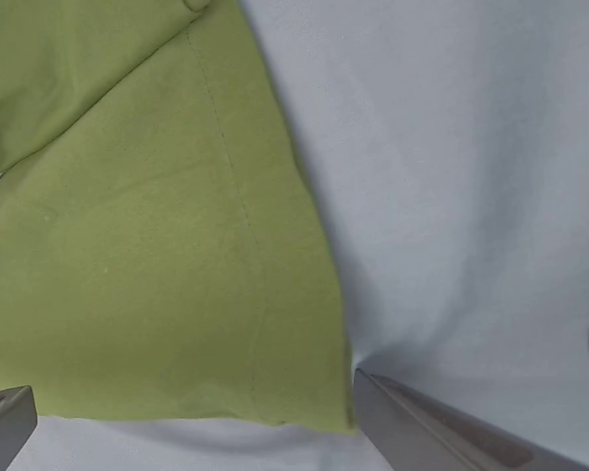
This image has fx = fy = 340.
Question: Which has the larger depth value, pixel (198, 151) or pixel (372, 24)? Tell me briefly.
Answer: Comparing pixel (372, 24) and pixel (198, 151), the more distant object is pixel (198, 151).

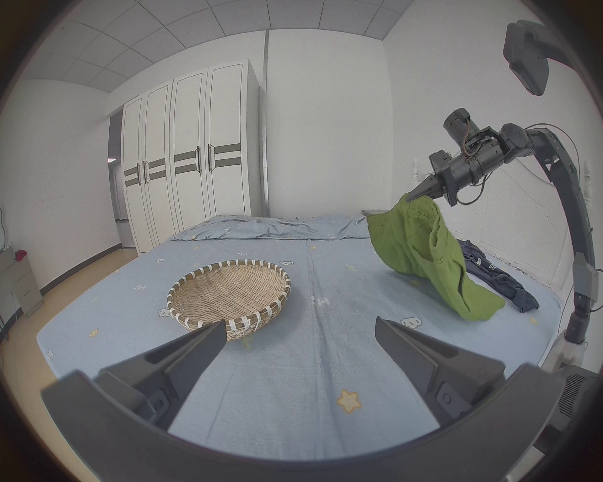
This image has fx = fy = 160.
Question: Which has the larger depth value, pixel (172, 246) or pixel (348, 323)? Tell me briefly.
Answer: Comparing pixel (348, 323) and pixel (172, 246), the more distant object is pixel (172, 246).

